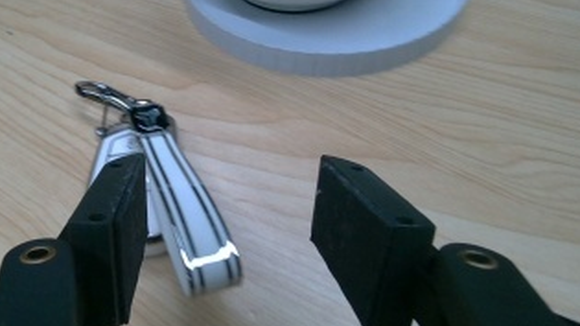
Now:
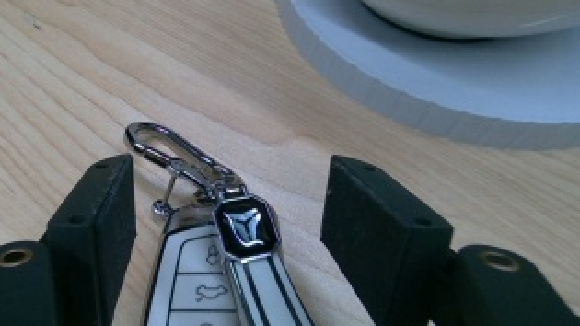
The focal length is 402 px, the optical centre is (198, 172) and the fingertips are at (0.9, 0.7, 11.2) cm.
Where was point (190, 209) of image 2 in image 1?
[117, 125]
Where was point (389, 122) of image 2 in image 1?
[258, 68]
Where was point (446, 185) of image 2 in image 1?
[293, 100]
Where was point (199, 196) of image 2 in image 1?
[123, 117]
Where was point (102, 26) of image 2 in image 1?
[58, 28]
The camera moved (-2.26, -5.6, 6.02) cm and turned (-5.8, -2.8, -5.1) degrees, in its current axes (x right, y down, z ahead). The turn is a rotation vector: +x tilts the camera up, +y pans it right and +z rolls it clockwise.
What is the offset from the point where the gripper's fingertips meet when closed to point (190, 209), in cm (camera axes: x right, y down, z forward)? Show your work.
In image 1: (117, 125)
Lens distortion: small
With the camera's turn undone = (117, 125) rotated by (5.8, 2.8, 5.1) degrees = (142, 77)
Shift in y = 77 - 209 = -132 px
Pixels from centre = 77 - 172 = -95 px
Depth = (focal length * move down - pixels from centre * move ahead) / shift = (402 * (-5.6) - (-95) * 6.02) / (-132) = (-2251.2 - (-571.9)) / (-132) = -1679.3 / (-132) = 12.7 cm
Right of the camera = (x - centre x) * depth / focal length = (190 - 198) * 12.7 / 402 = -0.3 cm
Down from the camera = (y - centre y) * depth / focal length = (209 - 172) * 12.7 / 402 = 1.2 cm
Offset = (right, down, depth) - fingertips = (-0.3, 1.2, 12.7) - (0.9, 0.7, 11.2) = (-1.2, 0.5, 1.5) cm
Would the fingertips close on that exact spot? maybe
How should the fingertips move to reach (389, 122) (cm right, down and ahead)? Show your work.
In image 1: (258, 68)
Lens distortion: small
With the camera's turn undone = (258, 68) rotated by (5.8, 2.8, 5.1) degrees = (292, 29)
Shift in x = 292 - 389 = -97 px
Pixels from centre = 292 - 198 = 94 px
Depth = (focal length * move right - pixels from centre * move ahead) / shift = (402 * (-2.26) - 94 * 6.02) / (-97) = (-908.52 - 565.88) / (-97) = -1474.4 / (-97) = 15.2 cm
Right of the camera = (x - centre x) * depth / focal length = (389 - 198) * 15.2 / 402 = 7.2 cm
Down from the camera = (y - centre y) * depth / focal length = (122 - 172) * 15.2 / 402 = -1.9 cm
Offset = (right, down, depth) - fingertips = (7.2, -1.9, 15.2) - (0.9, 0.7, 11.2) = (6.3, -2.6, 4.0) cm
Would the fingertips close on that exact spot? no
